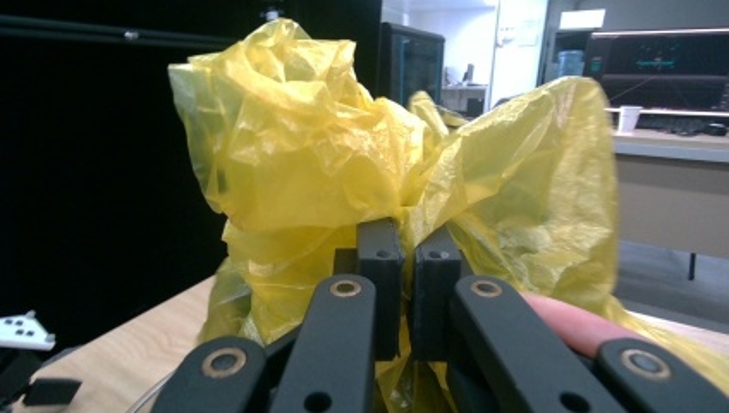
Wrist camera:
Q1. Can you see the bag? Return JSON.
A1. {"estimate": true}

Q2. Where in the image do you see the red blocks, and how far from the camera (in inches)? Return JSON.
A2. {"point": null, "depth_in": null}

